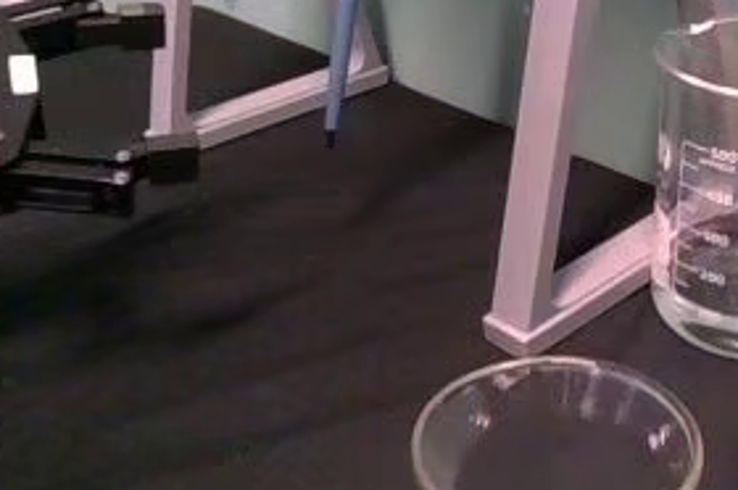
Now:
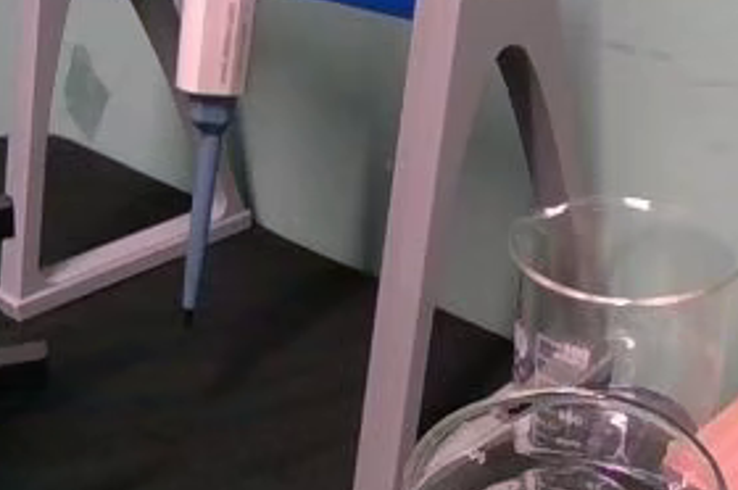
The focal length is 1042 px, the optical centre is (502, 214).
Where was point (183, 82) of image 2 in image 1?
out of view
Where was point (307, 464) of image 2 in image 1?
[445, 286]
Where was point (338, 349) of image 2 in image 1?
[475, 188]
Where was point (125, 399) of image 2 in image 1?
[269, 227]
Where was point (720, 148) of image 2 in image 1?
out of view
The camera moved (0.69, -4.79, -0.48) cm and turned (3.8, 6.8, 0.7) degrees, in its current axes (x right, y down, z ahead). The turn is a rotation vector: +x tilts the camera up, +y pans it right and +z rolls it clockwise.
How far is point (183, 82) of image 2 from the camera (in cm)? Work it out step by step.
Match in image 1: out of view, so can't triangulate
Estimated depth ≈ 42.4 cm
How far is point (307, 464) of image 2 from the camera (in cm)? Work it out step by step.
Match in image 1: (445, 286)
Lens distortion: small
Without the rotation = (445, 286) rotated by (-3.8, -6.8, -0.7) degrees = (320, 359)
Shift in y = 359 − 464 = -105 px
Pixels from centre = 359 − 214 = 145 px
Depth = (focal length × move down − pixels from centre × move ahead) / shift = (1042 × (-4.79) − 145 × (-0.48)) / (-105) = (-4991.18 − (-69.6)) / (-105) = -4921.58 / (-105) = 46.9 cm
